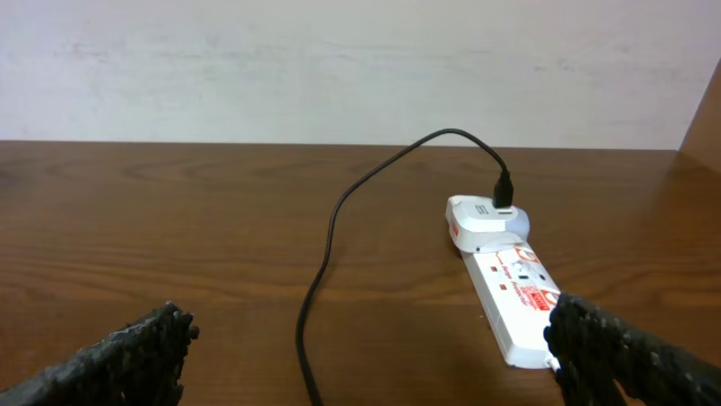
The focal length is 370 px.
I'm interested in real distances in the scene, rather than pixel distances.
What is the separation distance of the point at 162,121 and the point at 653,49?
2.523ft

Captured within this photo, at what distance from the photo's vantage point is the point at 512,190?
0.33 m

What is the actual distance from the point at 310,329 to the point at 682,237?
0.42 meters

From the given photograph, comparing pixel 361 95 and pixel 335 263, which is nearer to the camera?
pixel 335 263

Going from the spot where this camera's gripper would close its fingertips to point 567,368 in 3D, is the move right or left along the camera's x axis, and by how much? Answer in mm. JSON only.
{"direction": "right", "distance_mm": 49}

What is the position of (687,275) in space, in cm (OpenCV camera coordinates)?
(32.1, 7.2, 35.1)

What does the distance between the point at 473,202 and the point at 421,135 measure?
0.942ft

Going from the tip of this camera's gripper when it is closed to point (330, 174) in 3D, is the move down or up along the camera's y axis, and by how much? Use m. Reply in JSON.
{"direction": "up", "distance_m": 0.073}

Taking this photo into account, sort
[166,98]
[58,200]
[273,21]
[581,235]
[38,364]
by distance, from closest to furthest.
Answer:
[38,364]
[581,235]
[58,200]
[273,21]
[166,98]

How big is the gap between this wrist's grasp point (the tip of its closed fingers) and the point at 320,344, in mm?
202

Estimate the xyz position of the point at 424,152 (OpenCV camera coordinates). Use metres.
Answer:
(0.108, -0.078, 0.589)

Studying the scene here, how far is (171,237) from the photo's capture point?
39.2cm

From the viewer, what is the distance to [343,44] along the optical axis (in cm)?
53.8

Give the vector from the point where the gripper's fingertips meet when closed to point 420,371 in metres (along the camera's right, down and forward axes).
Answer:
(0.046, 0.087, 0.167)

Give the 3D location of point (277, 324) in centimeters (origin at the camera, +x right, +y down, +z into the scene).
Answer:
(-6.4, 9.9, 29.6)

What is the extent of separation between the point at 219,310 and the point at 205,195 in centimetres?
20.4

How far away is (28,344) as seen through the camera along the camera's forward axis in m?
0.28

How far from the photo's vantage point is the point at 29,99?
573mm

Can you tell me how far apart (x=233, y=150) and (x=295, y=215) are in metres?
0.22

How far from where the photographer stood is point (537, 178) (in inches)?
20.36

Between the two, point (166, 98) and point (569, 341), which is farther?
point (166, 98)

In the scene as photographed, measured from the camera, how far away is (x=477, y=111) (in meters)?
0.59

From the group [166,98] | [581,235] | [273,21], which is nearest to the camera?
[581,235]

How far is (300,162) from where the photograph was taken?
1.812ft

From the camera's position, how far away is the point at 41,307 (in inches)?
12.13

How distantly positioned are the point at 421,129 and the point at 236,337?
44.2cm

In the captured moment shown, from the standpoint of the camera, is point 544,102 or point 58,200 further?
point 544,102
